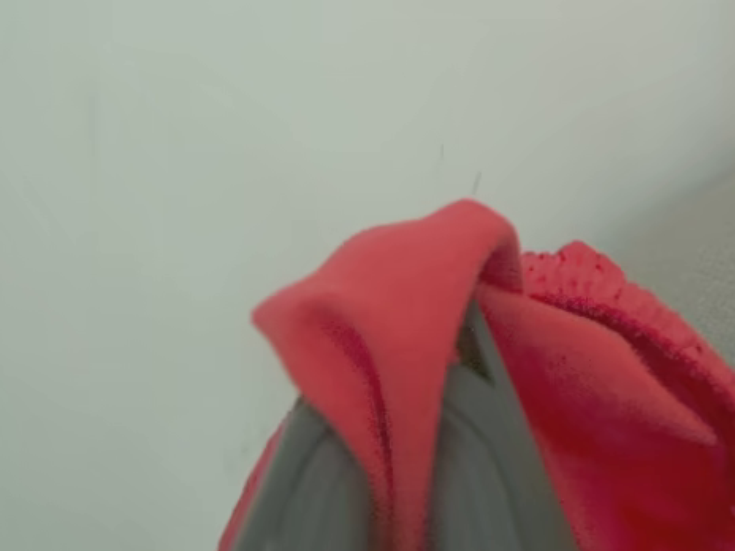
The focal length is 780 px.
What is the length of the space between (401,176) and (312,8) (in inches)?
5.65

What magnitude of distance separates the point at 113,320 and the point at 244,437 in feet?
0.480

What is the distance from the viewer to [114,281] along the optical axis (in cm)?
47.1

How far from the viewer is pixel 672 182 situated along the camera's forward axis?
29.80 inches

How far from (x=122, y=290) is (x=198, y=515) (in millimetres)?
199

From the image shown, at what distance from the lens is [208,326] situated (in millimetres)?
520

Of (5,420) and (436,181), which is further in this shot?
(436,181)

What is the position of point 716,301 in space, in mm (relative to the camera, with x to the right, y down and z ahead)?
(219, 16, 467)

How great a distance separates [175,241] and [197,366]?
0.312 ft

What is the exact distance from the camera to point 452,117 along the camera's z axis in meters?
0.567

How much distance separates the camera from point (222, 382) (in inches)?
21.47

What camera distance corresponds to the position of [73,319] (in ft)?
1.528

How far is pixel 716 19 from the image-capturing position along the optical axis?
2.291ft

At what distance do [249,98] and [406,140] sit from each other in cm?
12.9

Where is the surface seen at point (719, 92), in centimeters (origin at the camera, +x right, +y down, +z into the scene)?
(35.7, -18.5, 74.4)

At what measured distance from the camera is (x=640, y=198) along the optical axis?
73.7cm

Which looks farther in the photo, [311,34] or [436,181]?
[436,181]

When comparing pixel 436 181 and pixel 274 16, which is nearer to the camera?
pixel 274 16

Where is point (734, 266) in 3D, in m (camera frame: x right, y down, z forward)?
(0.240, -0.006, 0.487)

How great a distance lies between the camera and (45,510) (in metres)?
0.506

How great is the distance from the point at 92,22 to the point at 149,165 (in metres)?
0.087
